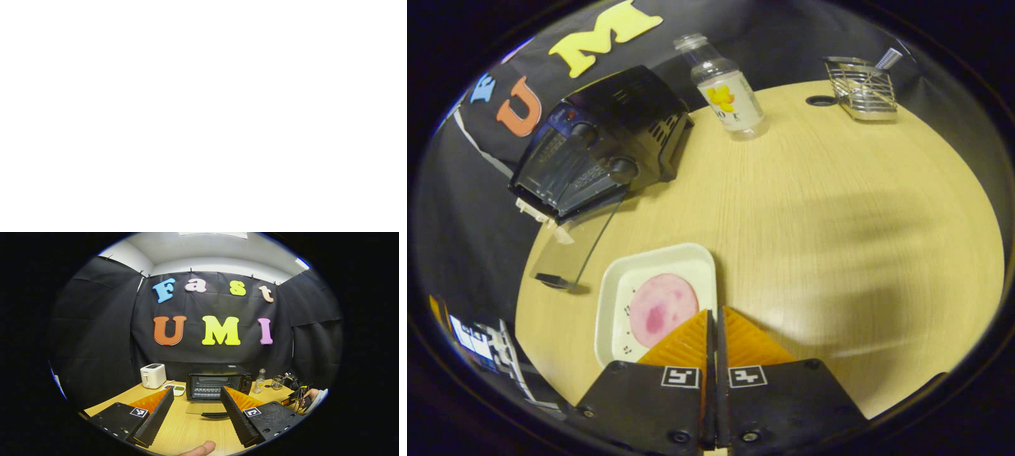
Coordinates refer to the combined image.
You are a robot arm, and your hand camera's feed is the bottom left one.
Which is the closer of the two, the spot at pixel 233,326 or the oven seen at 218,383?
The oven seen at 218,383
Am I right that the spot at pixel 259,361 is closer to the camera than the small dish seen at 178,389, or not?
No
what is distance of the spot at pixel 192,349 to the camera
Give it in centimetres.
81.8 centimetres
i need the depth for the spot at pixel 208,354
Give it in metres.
0.810 metres
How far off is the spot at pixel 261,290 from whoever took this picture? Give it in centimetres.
80.1 centimetres
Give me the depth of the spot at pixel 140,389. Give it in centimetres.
51.7 centimetres
